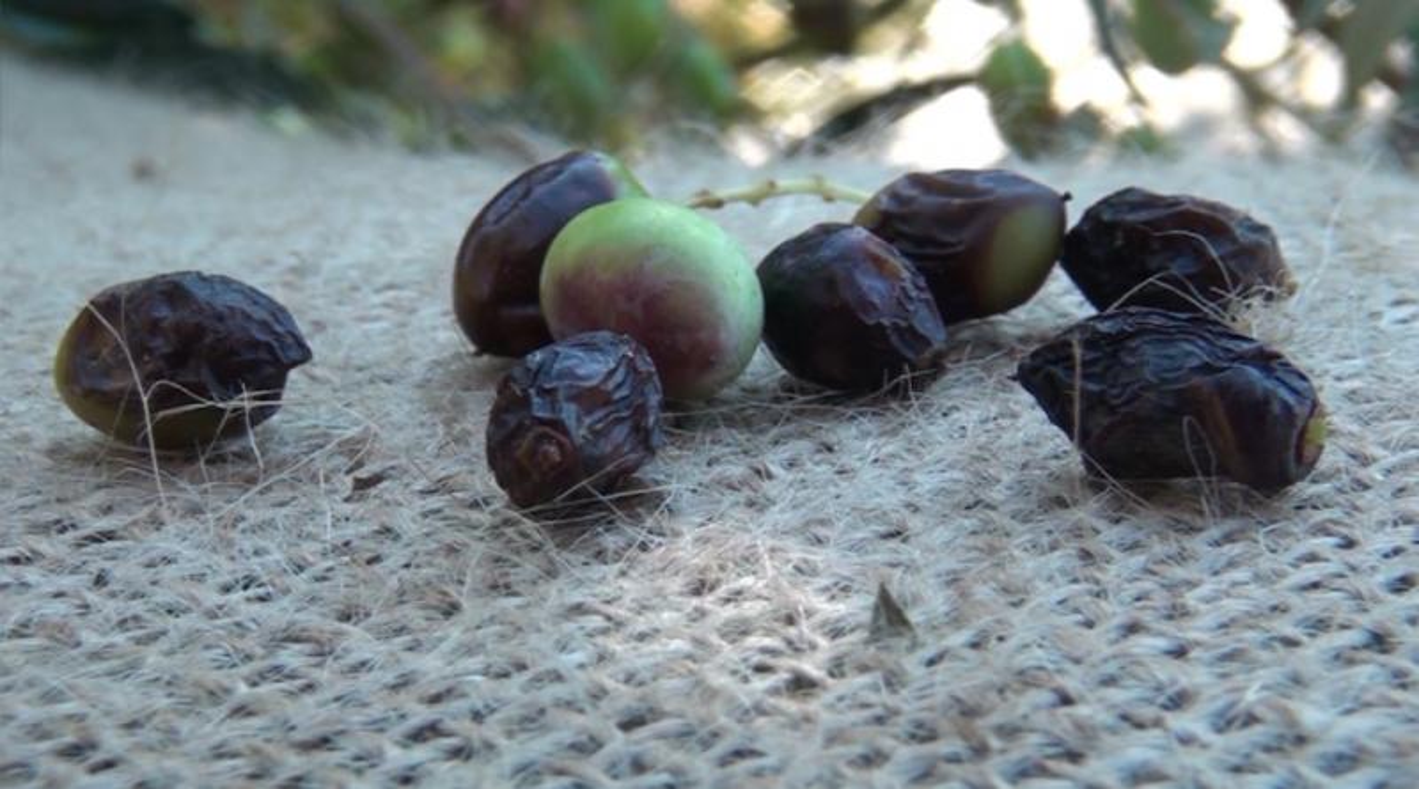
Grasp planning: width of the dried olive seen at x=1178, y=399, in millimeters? 11
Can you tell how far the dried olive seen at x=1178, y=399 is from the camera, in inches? 6.8
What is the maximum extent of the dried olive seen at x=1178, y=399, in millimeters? 20
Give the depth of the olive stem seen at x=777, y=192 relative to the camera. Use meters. 0.209
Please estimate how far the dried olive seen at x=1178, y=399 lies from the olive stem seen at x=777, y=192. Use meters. 0.048
